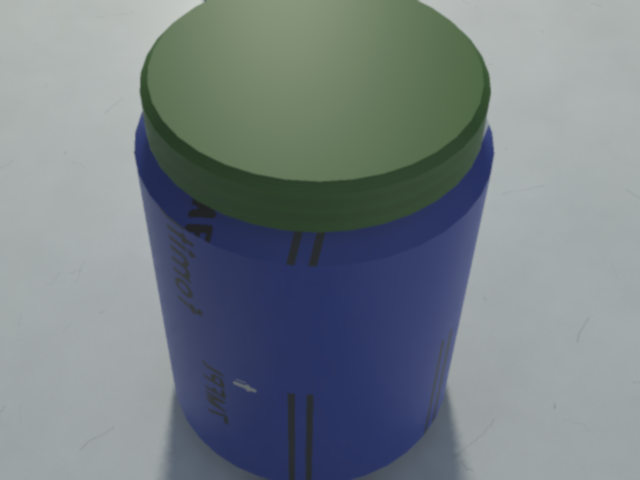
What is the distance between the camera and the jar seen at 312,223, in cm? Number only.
19.1
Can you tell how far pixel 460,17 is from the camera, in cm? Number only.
44.5
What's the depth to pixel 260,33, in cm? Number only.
22.0
